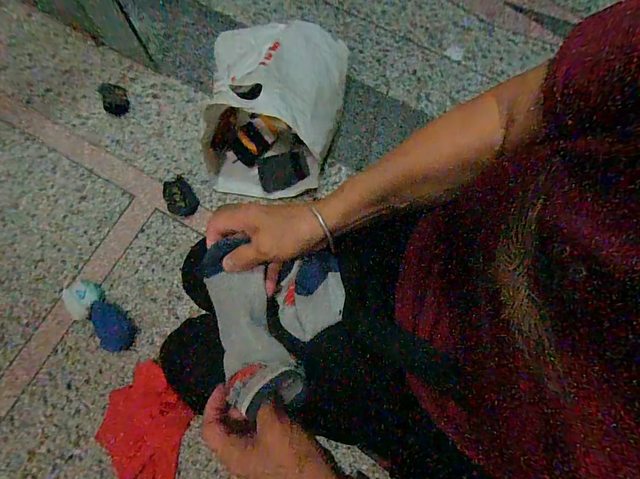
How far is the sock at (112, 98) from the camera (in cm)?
97.7
